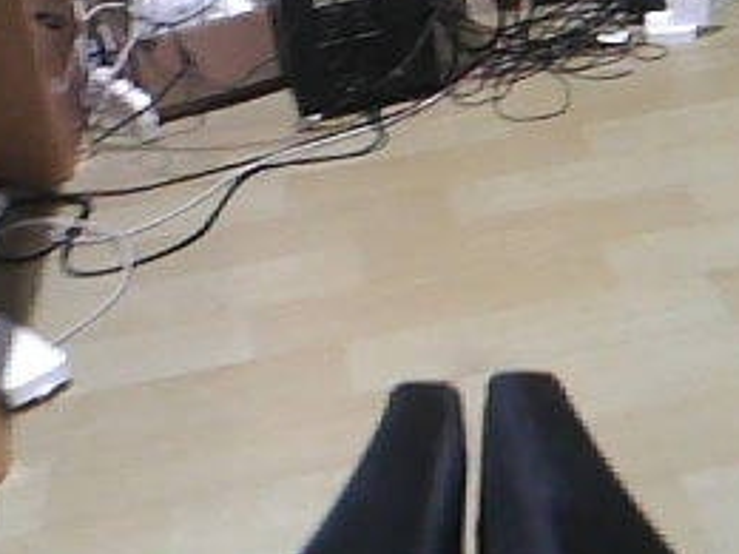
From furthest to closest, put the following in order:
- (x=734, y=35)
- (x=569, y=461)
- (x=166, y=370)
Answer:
(x=734, y=35)
(x=166, y=370)
(x=569, y=461)

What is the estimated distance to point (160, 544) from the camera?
1.54m

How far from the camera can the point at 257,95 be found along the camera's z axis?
252.8 centimetres

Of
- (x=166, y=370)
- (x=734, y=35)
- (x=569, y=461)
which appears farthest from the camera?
(x=734, y=35)

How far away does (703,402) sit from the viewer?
5.239 feet

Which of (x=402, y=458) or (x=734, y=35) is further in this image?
(x=734, y=35)

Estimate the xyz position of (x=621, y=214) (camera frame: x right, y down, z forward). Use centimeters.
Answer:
(35.6, -8.7, 197.7)

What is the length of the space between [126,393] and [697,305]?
0.72 m

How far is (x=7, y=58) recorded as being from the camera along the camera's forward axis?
87.44 inches

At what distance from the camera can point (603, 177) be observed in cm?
207.6

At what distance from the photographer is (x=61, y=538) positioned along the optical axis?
1577 mm

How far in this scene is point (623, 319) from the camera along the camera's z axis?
5.775 feet

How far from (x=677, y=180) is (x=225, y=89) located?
2.820ft

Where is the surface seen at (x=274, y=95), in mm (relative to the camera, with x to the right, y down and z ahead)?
(-171, -326, 2521)

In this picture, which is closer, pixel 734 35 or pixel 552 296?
pixel 552 296

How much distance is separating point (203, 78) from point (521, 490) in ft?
7.90

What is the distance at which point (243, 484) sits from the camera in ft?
5.27

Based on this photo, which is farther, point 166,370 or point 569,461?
point 166,370

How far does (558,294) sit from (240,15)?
2.984 feet

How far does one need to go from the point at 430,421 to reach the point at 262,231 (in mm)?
1978

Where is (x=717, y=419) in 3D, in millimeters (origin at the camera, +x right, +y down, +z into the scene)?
(387, 158, 1568)

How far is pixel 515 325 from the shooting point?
1.78m

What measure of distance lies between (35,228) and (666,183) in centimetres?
96.2
